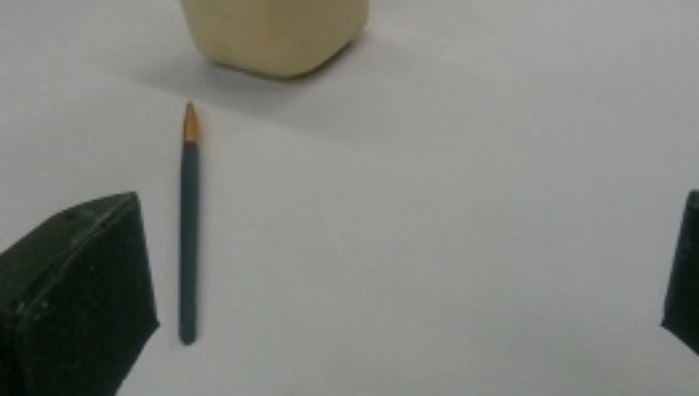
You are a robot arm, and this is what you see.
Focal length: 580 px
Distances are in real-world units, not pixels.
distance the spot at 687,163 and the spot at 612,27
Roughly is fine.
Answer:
~5 in
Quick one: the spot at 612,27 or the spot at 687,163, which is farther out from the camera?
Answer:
Looks like the spot at 612,27.
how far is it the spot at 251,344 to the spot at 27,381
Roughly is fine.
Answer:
Best guess: 5 in.
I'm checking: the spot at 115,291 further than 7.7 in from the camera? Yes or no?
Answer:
No
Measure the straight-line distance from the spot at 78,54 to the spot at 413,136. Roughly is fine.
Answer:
Looks like 9 in.
